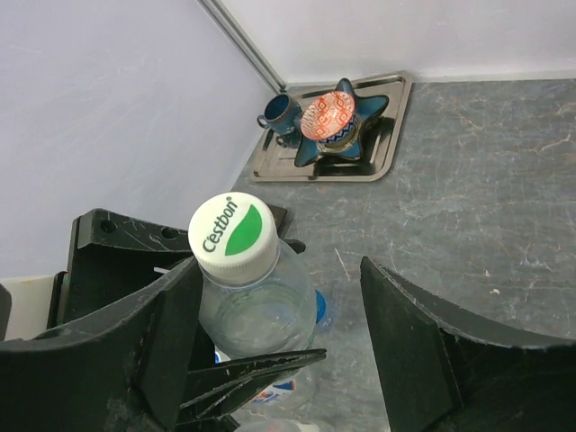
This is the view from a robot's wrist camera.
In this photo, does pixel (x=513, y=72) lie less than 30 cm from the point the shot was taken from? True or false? False
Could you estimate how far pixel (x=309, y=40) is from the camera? Roughly 77.3 cm from the viewpoint.
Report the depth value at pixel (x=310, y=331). It's roughly 19.7 cm from the lens.
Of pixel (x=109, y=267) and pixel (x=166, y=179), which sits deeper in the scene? pixel (x=166, y=179)
